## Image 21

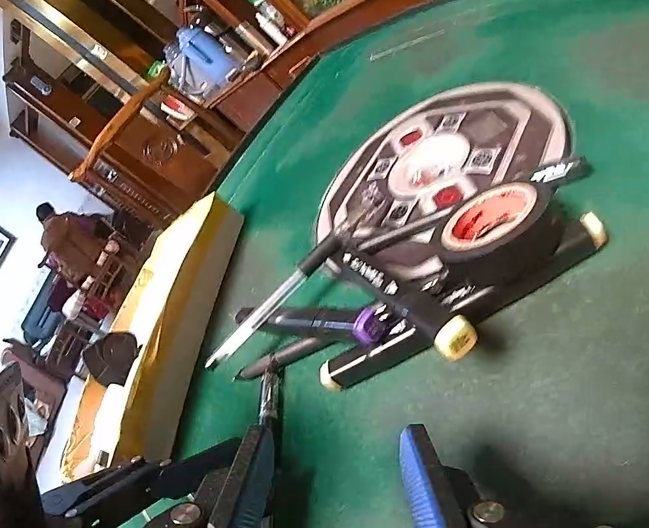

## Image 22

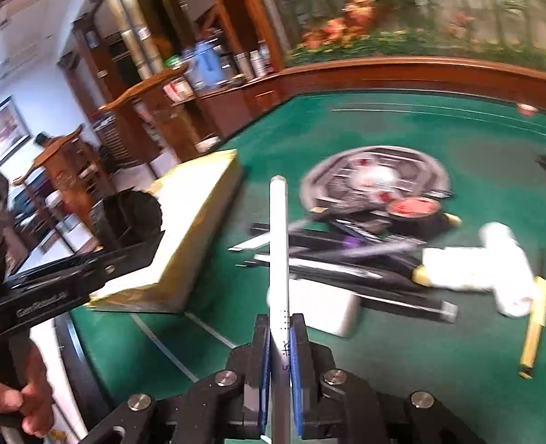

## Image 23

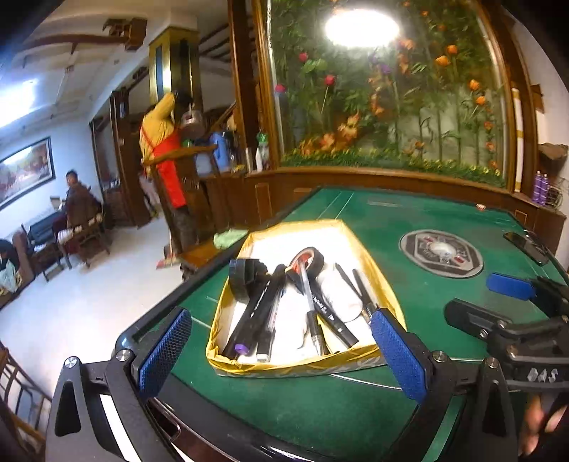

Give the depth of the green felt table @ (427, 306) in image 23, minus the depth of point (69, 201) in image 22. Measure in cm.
-91.0 cm.
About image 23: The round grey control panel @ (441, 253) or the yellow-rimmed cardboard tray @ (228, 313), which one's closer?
The yellow-rimmed cardboard tray.
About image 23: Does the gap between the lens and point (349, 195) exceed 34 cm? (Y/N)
Y.
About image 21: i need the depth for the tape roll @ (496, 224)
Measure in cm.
16.0 cm.
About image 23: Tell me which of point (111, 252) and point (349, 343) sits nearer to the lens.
Point (349, 343).
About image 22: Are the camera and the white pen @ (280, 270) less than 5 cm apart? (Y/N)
N.
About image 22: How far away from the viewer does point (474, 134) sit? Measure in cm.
36.3 cm.
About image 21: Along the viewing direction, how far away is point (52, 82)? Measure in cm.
300.8 cm.
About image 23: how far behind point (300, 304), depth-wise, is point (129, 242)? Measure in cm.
243.0 cm.
